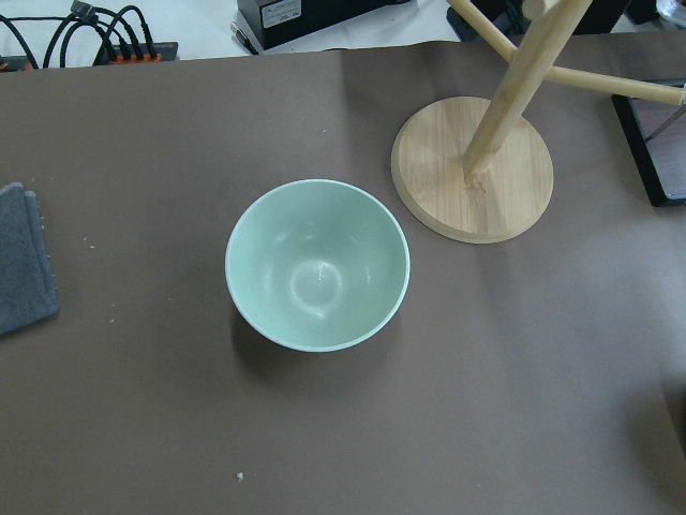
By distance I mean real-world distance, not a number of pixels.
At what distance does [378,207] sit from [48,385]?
28.3cm

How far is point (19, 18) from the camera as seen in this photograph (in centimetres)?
59.3

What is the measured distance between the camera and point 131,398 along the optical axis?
372mm

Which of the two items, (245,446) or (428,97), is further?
(428,97)

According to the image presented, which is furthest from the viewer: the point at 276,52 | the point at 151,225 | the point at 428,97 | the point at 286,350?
the point at 276,52

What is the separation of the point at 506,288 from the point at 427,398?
0.384ft

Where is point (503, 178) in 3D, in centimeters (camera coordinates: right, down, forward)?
(14.3, -7.0, 44.7)

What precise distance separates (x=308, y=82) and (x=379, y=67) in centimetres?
7.5

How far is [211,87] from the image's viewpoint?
0.477 meters

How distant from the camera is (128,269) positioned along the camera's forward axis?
0.407m

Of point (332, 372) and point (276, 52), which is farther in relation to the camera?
point (276, 52)

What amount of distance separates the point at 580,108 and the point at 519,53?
213 mm

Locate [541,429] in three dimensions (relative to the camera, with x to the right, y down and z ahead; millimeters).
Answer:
(152, 134, 381)

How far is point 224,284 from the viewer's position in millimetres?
408

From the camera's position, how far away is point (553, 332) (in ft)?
1.346

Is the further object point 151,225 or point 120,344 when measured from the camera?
point 151,225

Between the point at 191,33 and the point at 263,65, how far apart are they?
19.7cm

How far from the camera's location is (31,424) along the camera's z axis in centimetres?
36.1

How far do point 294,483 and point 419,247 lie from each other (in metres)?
0.212

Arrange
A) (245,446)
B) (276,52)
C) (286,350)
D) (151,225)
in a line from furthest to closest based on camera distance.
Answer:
1. (276,52)
2. (151,225)
3. (286,350)
4. (245,446)

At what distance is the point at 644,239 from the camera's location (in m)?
0.447

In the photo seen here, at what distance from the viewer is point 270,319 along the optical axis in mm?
367

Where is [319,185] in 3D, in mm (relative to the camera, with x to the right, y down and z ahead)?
(-19, -55, 384)
